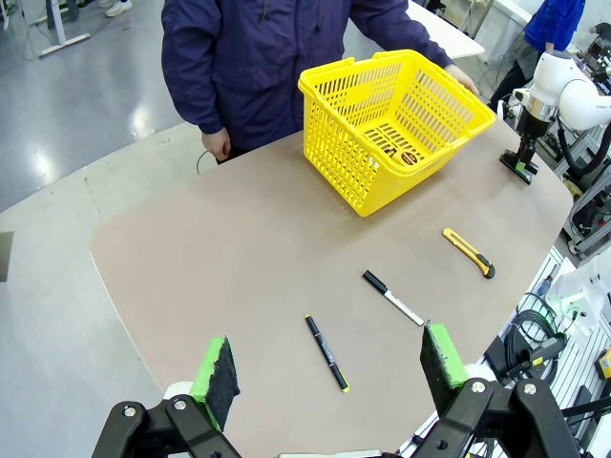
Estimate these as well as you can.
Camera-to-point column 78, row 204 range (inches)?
58.8 inches
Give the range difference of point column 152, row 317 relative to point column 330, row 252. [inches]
-4.7 inches
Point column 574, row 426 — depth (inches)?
26.9 inches
